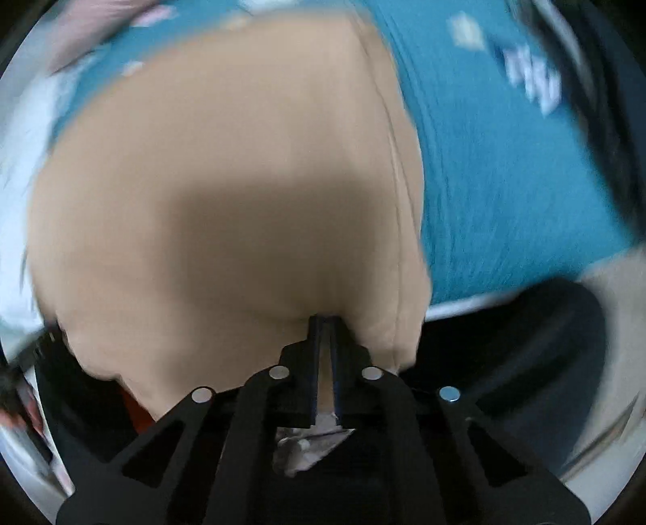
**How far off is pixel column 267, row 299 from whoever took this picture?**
About 13 cm from the camera.

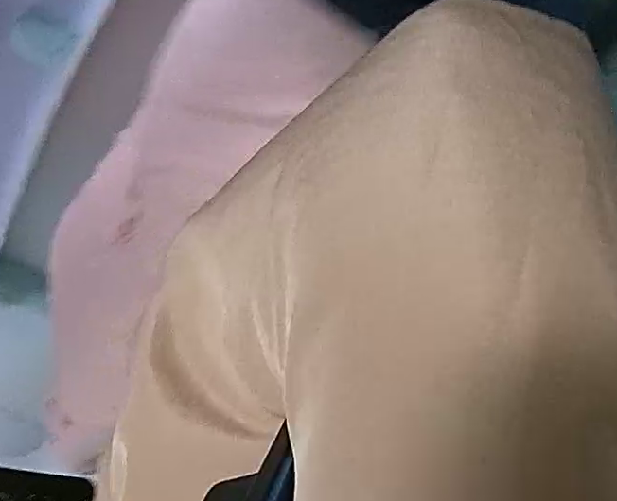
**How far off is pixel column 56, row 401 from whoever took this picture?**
About 90 cm from the camera.

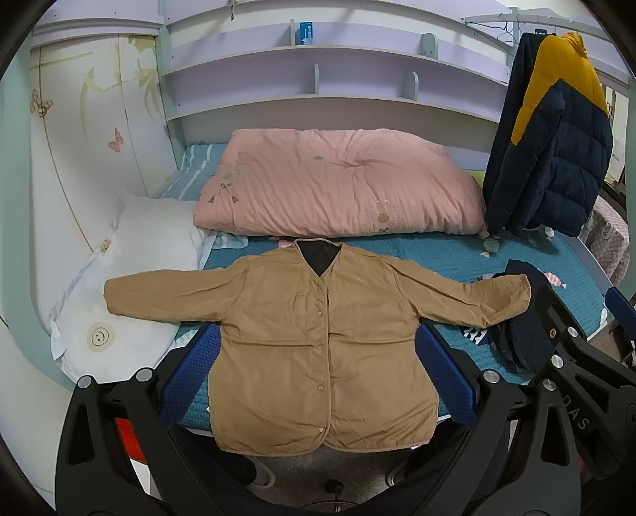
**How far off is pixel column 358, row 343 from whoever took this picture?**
About 49 cm from the camera.

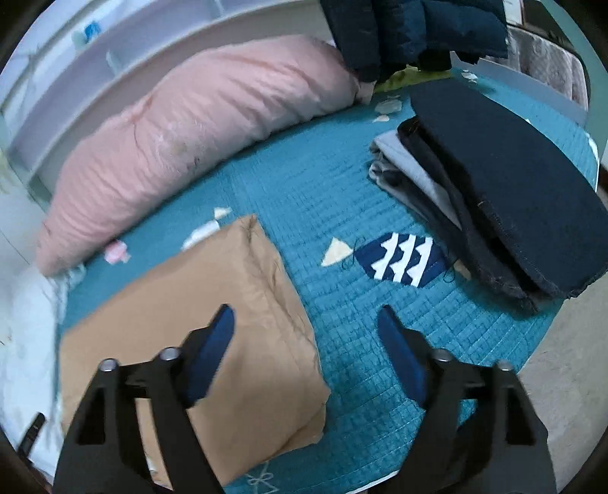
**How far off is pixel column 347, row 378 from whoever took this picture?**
About 17 cm from the camera.

